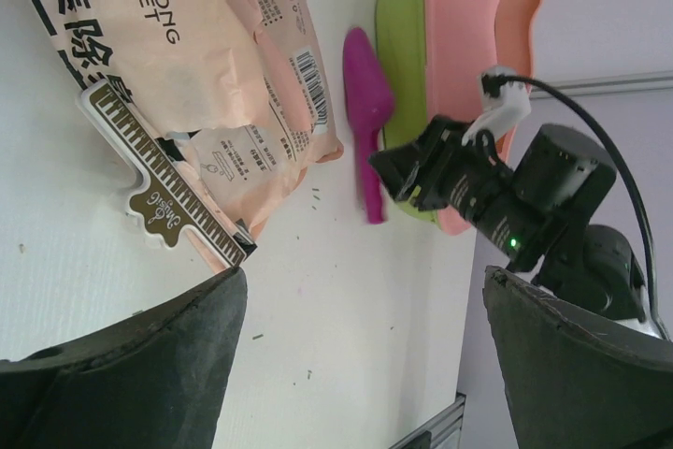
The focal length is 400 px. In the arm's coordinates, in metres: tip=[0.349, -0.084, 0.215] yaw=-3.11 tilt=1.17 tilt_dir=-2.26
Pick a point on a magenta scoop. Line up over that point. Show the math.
Magenta scoop: at (367, 89)
Spot straight below the gripper: (103, 235)
Offset right in the picture ≈ 0.283 m
Offset up in the picture ≈ 0.139 m
Picture right, in the arm's axes = (cos(yaw), sin(yaw)) = (cos(-3.11), sin(-3.11)) = (-1.000, -0.032)
Picture up, in the arm's axes = (-sin(yaw), cos(yaw)) = (0.032, -1.000)
Move = offset right * picture right + offset up * picture up = 0.283 * (-1.000, -0.032) + 0.139 * (0.032, -1.000) = (-0.279, -0.148) m
Goal = tip + move = (0.349, -0.084) + (-0.279, -0.148) = (0.070, -0.232) m
Distance to move = sqrt((-0.279)^2 + (-0.148)^2) = 0.316 m
Lined up before moving (within 0.02 m)? 0.316 >= 0.02, so no
